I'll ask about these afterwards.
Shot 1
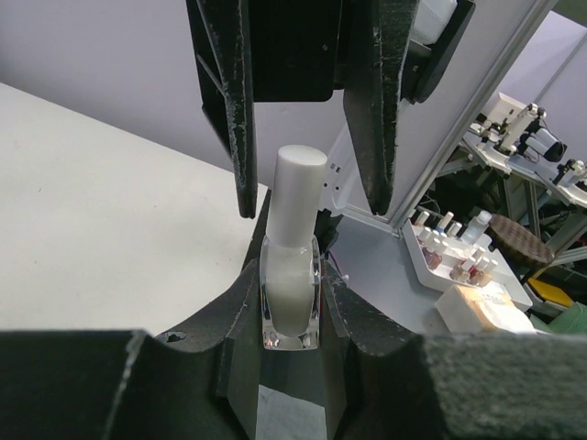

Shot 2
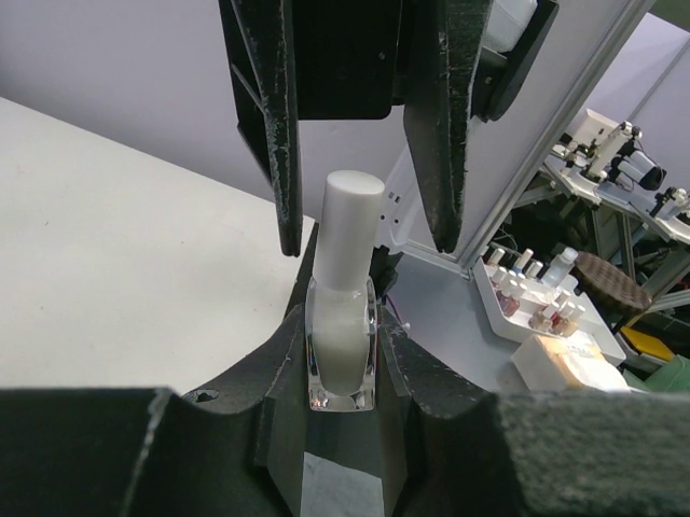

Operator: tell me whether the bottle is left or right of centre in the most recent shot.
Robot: right
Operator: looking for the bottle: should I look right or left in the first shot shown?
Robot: right
